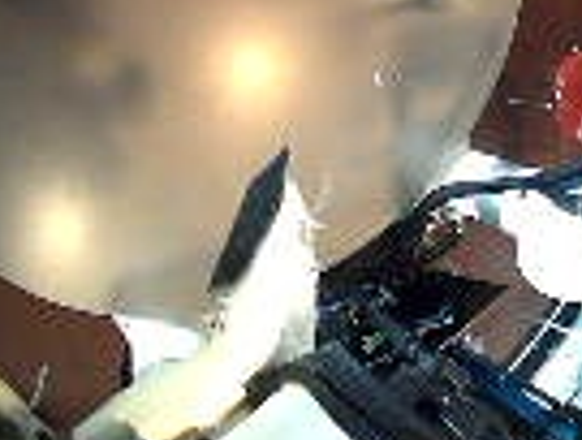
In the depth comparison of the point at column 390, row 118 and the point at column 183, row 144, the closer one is the point at column 183, row 144.
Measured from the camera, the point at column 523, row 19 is 113.9 cm away.
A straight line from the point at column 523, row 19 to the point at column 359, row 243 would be 163.4 cm long.
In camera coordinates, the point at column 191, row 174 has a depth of 31.2 cm.
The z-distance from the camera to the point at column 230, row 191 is 33.0 cm.
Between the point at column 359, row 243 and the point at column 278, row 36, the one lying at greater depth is the point at column 359, row 243.
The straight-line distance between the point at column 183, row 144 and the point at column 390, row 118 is 21.6 cm.
